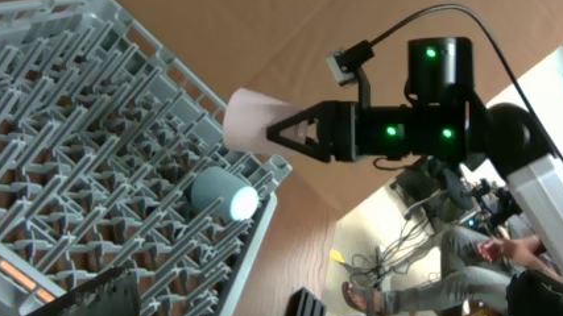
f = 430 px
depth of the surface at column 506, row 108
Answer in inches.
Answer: Maybe 16.0 inches.
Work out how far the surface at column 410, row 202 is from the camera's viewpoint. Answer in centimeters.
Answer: Depth: 374.1 centimeters.
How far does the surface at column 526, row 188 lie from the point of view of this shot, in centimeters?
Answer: Somewhere near 40.3 centimeters.
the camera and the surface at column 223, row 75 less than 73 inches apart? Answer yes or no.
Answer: yes
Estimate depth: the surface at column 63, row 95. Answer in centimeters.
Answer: The depth is 66.9 centimeters.
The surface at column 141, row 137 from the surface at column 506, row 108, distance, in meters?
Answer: Around 0.554 meters.
